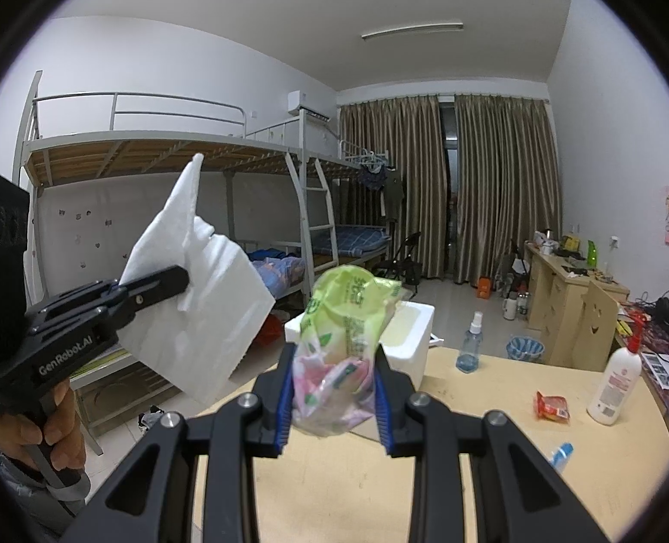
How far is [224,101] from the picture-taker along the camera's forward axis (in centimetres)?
215.4

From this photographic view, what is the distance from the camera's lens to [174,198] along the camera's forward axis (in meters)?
0.156

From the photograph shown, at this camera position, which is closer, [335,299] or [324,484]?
[335,299]

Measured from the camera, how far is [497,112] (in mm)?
2544

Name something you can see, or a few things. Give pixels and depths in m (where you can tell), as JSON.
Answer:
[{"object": "table", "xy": [504, 403], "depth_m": 0.348}, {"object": "towel", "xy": [203, 308], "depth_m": 0.175}, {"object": "red packet", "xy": [553, 407]}, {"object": "white foam box", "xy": [414, 334], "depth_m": 0.317}, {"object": "clear spray bottle", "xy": [471, 347]}, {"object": "white pump bottle", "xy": [616, 385]}]

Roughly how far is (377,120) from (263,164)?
7.358 feet

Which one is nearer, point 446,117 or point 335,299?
point 335,299

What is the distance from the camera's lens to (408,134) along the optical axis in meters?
3.301

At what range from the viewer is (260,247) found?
241.3 cm

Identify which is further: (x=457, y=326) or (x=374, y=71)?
(x=374, y=71)

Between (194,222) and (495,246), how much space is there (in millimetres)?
3593

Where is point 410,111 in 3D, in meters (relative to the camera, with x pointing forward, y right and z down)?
(3.197, 1.097, -2.315)

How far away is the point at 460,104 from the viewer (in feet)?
9.170

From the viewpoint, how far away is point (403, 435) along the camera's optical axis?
66 mm

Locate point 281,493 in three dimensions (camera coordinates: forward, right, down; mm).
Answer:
(225, -63, 262)

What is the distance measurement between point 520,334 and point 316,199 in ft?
9.944

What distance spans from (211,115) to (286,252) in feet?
5.328

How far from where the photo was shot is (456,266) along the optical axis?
3410mm
